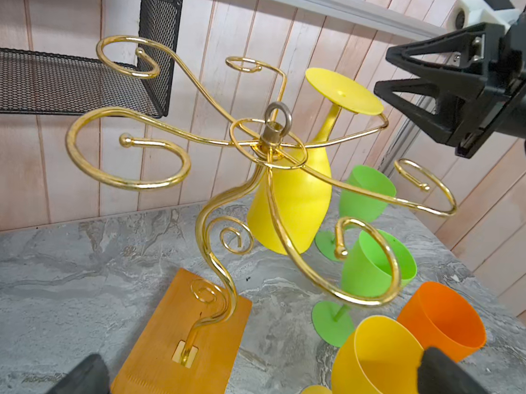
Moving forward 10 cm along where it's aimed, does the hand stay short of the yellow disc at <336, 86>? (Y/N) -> Y
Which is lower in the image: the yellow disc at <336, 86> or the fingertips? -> the fingertips
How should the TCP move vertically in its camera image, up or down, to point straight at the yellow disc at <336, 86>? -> up
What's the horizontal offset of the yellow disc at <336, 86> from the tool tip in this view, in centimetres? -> 6.4 cm to the right
